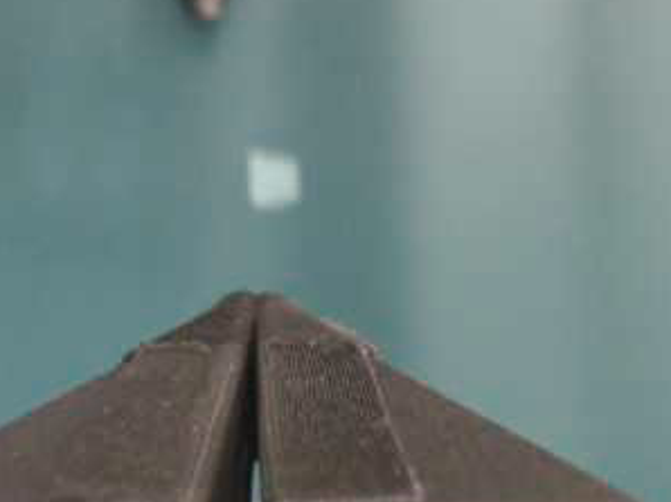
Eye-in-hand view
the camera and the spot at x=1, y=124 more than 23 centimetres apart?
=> Yes.
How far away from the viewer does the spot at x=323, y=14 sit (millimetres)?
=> Around 362 millimetres.
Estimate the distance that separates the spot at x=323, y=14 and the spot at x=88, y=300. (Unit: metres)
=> Somewhere around 0.093 metres.
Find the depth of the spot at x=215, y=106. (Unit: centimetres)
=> Roughly 35.5 centimetres from the viewpoint.
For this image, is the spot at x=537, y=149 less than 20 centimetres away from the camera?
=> No.
